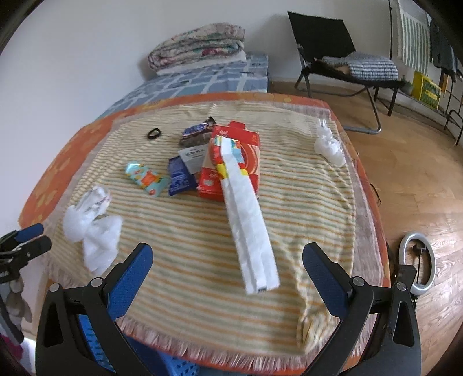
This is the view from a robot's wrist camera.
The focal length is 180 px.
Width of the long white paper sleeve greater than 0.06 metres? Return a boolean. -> false
